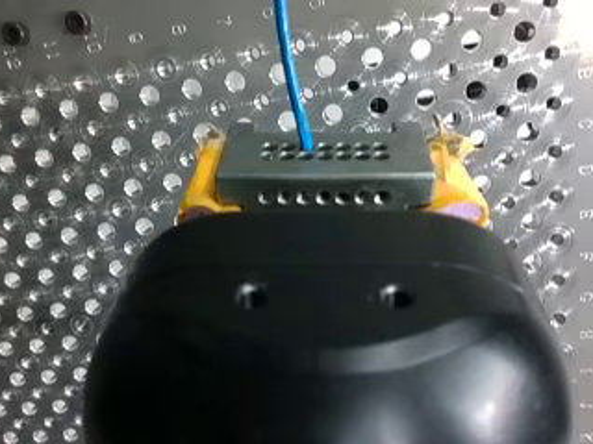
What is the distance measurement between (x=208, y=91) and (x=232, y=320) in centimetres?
19.1

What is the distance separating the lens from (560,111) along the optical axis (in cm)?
23.1

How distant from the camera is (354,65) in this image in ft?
0.775

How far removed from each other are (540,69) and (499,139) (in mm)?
32

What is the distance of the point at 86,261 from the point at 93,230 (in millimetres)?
19

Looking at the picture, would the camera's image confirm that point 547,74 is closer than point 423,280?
No

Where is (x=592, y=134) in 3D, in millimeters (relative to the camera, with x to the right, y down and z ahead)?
(124, -37, 232)

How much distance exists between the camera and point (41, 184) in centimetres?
27.5

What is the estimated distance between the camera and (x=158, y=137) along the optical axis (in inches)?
10.19

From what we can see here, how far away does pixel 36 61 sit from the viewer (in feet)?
0.837

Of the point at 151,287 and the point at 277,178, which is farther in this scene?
the point at 277,178

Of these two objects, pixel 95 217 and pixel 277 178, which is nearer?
pixel 277 178

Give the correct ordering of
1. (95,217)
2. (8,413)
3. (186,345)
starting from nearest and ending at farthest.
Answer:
1. (186,345)
2. (95,217)
3. (8,413)

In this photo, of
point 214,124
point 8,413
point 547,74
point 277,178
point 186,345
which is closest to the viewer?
point 186,345

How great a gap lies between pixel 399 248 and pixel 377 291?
1.1 centimetres

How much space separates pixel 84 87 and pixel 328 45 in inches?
4.45

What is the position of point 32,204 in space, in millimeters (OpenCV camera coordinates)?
(-131, -9, 279)

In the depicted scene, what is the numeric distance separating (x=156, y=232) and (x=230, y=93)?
79mm

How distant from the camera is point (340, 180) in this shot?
0.392 ft

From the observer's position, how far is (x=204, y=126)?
0.834ft

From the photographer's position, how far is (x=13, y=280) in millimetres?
298

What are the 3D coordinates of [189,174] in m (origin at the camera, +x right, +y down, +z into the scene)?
(-0.050, -0.022, 0.263)

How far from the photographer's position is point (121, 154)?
26.4cm
